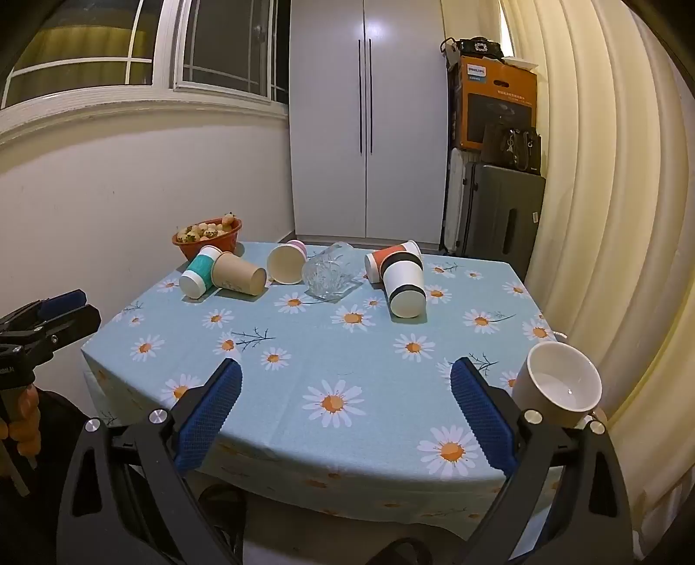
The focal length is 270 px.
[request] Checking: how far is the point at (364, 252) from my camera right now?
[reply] 61 cm
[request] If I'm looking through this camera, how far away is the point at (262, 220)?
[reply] 145 cm
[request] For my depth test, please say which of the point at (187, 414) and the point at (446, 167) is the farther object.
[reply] The point at (446, 167)
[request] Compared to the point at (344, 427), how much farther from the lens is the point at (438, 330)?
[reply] 13 cm
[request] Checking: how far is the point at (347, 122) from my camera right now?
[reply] 140 cm
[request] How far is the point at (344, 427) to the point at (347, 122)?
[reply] 164 cm
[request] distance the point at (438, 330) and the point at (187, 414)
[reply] 35 cm
